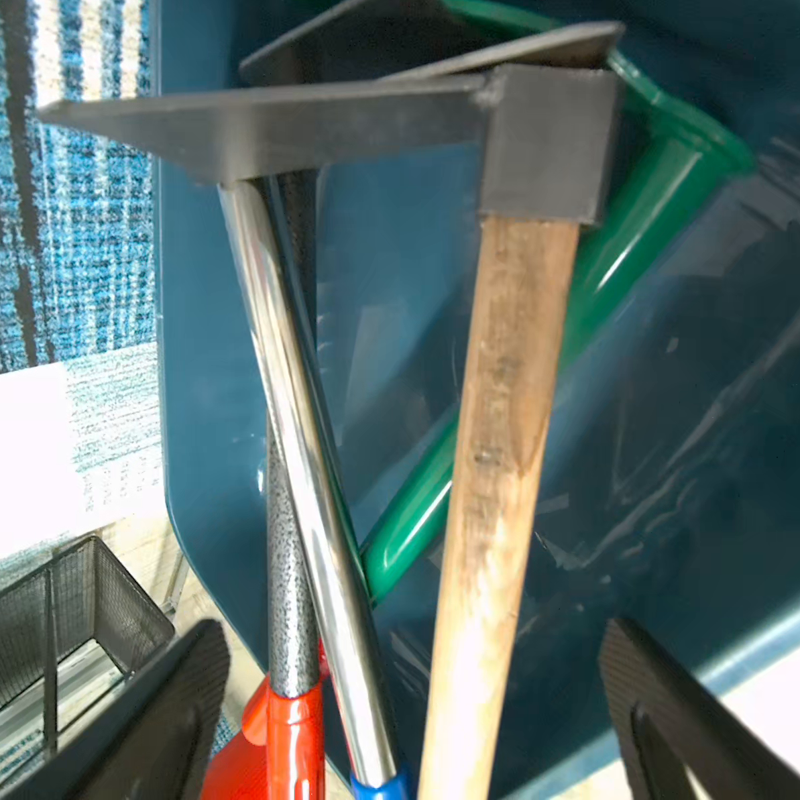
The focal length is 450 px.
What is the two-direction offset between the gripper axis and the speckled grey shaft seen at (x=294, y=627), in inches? left by 2.1 inches / down by 3.4 inches
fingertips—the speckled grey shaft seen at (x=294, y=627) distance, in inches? 4.9 inches
